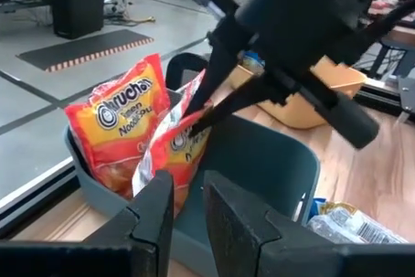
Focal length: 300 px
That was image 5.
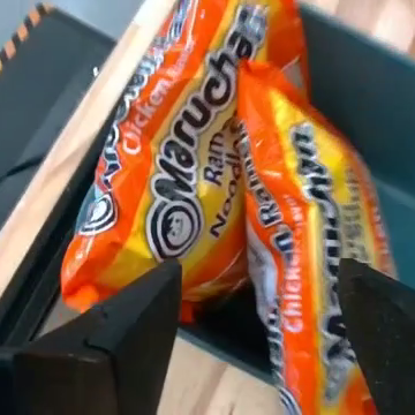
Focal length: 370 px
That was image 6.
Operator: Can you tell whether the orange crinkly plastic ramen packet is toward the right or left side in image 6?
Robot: right
